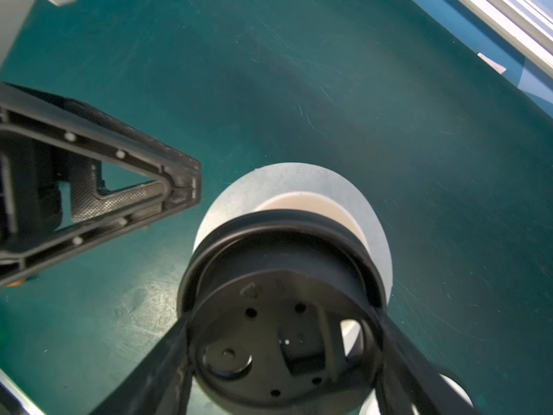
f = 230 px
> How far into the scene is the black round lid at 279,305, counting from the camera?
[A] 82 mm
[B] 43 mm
[A] 82 mm
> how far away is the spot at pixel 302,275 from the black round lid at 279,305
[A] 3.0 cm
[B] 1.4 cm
[B] 1.4 cm
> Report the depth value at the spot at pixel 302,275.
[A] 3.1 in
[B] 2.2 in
[A] 3.1 in
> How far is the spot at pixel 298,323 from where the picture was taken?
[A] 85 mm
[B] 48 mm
[A] 85 mm
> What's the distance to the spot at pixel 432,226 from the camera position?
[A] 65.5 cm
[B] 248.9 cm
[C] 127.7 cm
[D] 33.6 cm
[D] 33.6 cm
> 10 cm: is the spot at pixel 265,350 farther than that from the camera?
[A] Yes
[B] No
[B] No
